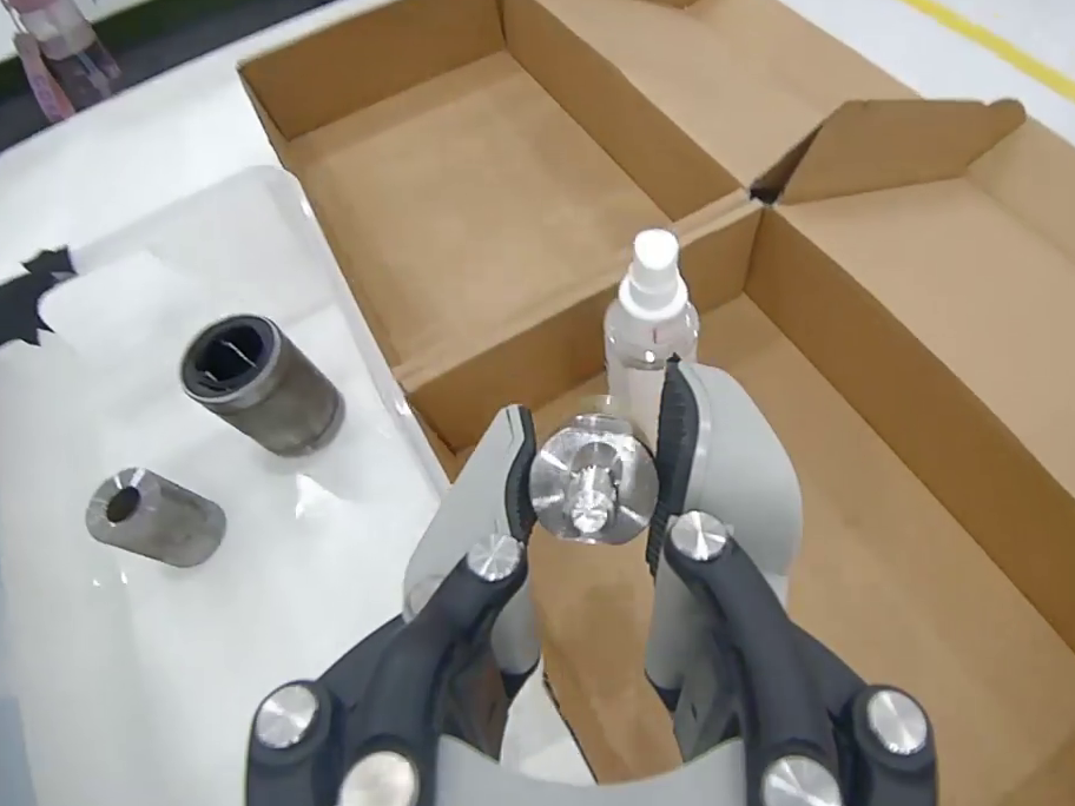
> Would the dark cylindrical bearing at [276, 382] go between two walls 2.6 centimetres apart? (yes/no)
no
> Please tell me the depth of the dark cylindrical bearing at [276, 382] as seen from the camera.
approx. 27.3 centimetres
